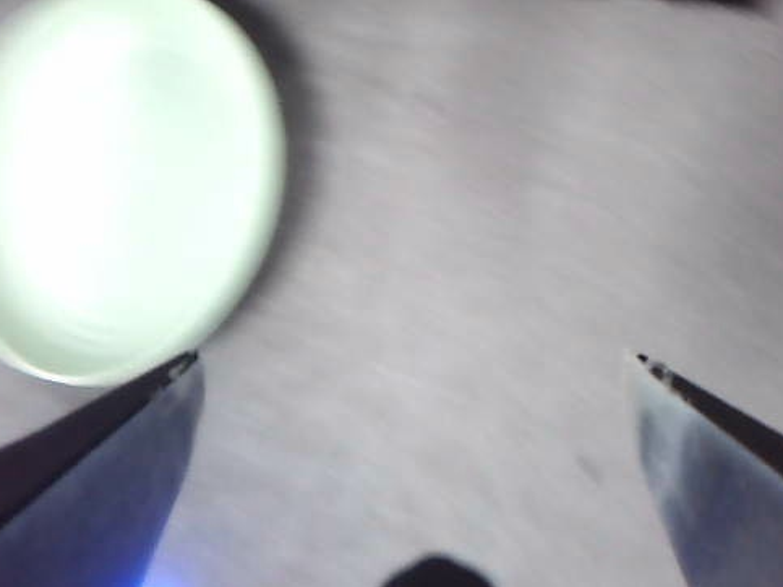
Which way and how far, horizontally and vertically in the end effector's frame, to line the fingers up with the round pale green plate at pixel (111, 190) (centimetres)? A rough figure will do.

It's 17cm left and 5cm down.

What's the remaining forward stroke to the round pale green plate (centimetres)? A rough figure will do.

25cm ahead.

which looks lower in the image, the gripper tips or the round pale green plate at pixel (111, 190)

In the image, the gripper tips appear lower than the round pale green plate at pixel (111, 190).

